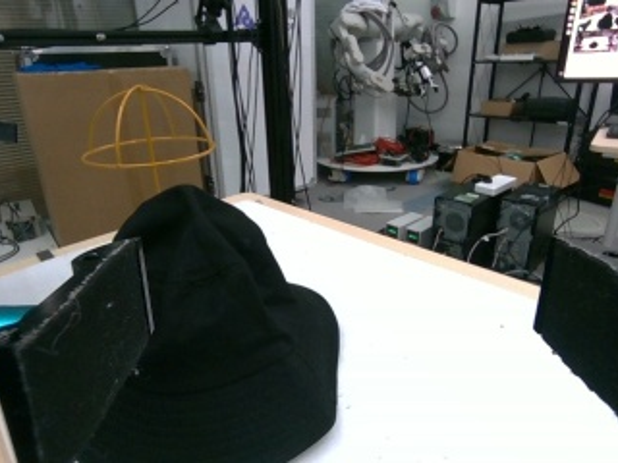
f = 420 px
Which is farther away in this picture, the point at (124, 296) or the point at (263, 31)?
the point at (263, 31)
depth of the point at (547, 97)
2.91 m
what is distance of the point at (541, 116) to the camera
2.87 m
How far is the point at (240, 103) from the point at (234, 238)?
1.29 m
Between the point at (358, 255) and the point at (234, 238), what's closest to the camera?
the point at (234, 238)
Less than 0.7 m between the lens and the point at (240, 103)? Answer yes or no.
no
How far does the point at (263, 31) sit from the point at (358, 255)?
1.24 m
